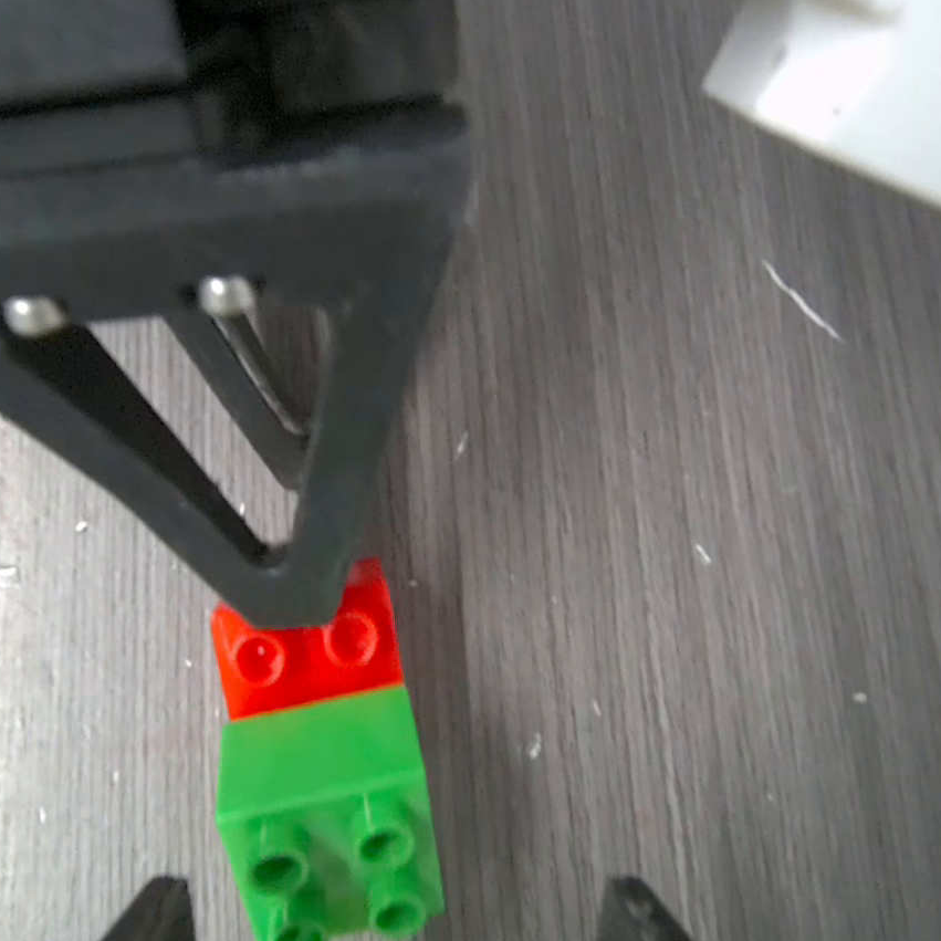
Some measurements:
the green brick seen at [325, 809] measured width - 3.0 cm.
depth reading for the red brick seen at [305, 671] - 12.7 cm.
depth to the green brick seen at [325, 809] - 11.0 cm.
